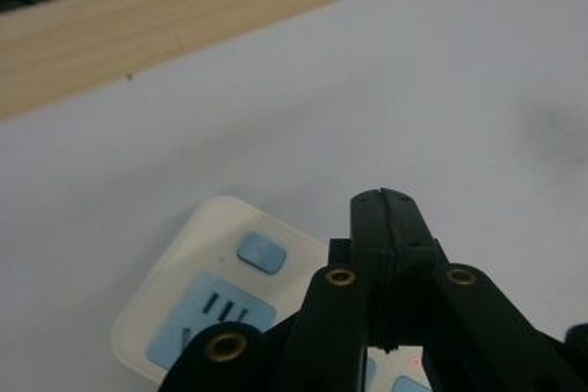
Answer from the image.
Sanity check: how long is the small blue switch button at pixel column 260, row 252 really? 0.018m
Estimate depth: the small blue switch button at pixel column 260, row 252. 0.140m
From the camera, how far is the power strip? 0.136m
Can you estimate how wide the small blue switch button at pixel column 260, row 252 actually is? 0.011m
